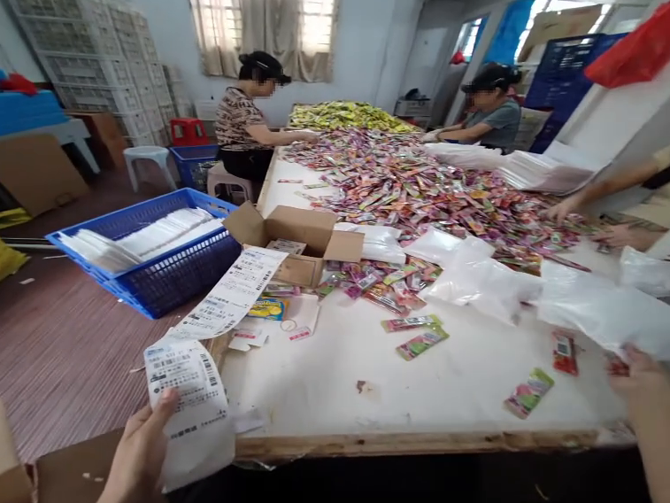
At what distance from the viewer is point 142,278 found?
3.412 feet

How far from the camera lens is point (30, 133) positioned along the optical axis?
67.92 inches

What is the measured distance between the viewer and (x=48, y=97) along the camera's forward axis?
182.2cm

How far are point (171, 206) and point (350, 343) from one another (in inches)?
54.89

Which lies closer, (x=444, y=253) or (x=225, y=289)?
(x=225, y=289)

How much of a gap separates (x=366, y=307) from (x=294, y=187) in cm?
76.2

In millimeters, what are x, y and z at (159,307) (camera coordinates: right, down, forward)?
(-784, 328, 1208)

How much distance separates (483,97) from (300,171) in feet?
4.789

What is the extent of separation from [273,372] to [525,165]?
1.462 metres

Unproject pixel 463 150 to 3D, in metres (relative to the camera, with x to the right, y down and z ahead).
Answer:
(0.645, -0.682, 1.448)

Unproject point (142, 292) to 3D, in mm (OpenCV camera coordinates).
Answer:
(-772, 216, 1079)

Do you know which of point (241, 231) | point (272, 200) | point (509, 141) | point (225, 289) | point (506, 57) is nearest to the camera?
point (225, 289)

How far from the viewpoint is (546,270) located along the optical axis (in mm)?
688

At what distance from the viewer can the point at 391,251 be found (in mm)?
734

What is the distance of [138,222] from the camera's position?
1322 mm

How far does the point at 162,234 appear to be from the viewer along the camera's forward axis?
1.284m

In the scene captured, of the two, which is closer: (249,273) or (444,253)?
(249,273)

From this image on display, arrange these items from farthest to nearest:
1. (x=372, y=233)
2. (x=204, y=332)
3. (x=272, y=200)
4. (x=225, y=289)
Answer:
(x=272, y=200)
(x=372, y=233)
(x=225, y=289)
(x=204, y=332)

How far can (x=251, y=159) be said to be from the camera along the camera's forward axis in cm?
157.6

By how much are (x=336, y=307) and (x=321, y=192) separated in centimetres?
68.6

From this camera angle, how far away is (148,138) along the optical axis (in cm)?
312.0

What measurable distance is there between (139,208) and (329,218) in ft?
3.739

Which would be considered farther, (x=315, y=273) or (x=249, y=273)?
(x=315, y=273)
